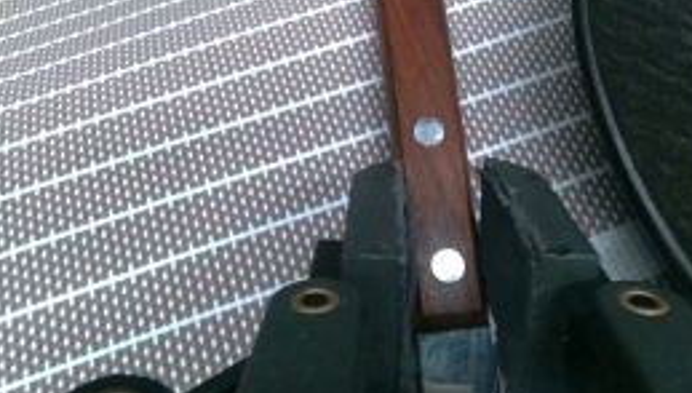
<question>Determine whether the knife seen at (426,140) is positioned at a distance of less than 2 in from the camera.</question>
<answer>No.</answer>
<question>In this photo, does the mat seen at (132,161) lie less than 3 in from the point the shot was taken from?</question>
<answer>No.</answer>
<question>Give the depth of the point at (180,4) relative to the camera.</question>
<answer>6.1 in.</answer>
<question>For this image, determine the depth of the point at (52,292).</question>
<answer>4.5 in.</answer>
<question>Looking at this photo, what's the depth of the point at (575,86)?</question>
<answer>4.8 in.</answer>
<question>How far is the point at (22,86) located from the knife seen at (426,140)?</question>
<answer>4.0 in.</answer>
